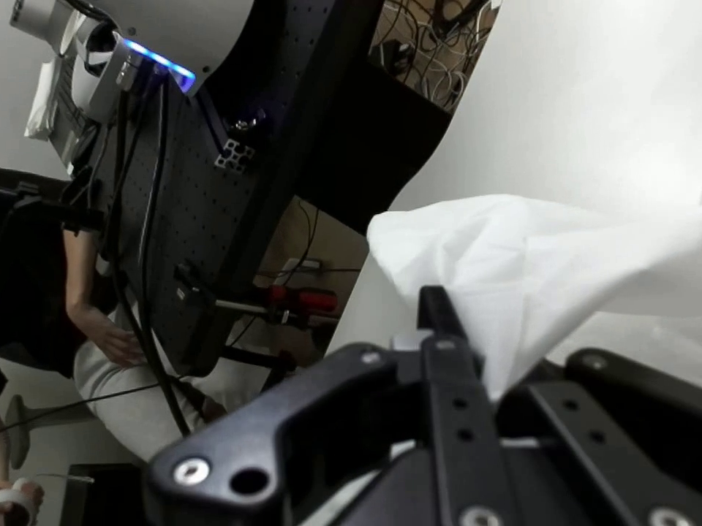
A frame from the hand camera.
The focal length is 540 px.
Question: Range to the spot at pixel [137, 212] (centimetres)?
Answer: 71.0

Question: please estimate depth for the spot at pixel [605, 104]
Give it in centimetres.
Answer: 35.3

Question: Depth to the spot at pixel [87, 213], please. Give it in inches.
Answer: 32.1

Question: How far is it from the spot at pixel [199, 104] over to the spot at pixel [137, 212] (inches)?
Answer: 7.2

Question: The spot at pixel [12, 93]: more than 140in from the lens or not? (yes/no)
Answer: No.

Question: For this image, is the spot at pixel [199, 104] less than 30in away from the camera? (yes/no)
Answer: Yes.

